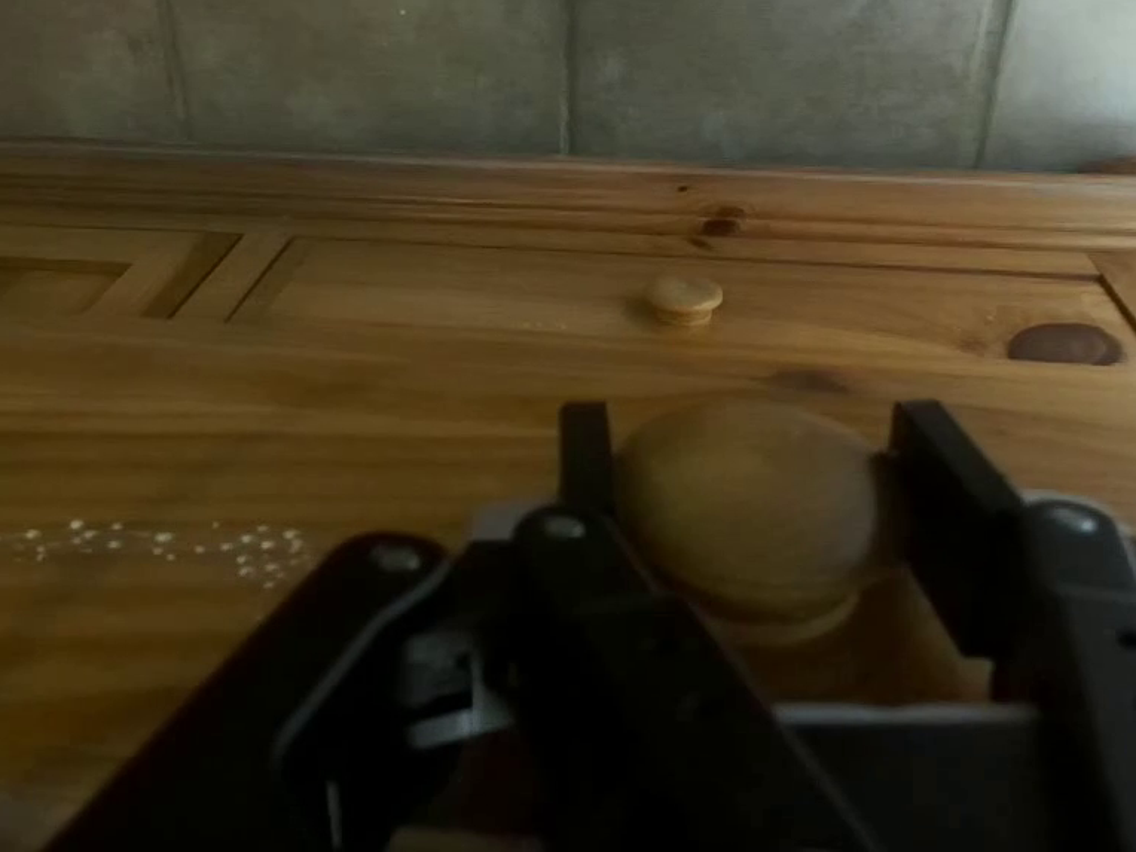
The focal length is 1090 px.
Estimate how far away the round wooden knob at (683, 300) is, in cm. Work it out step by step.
Actual span: about 4.3 cm
Opposite edges: (647, 300), (721, 300)
Span in the image = 721 - 647 = 74 px
Distance from the camera = focal length * actual span / span in the image = 1090 * 4.3 / 74 = 63.3 cm
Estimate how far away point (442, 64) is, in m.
0.82
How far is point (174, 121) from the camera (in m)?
0.87
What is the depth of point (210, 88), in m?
0.85
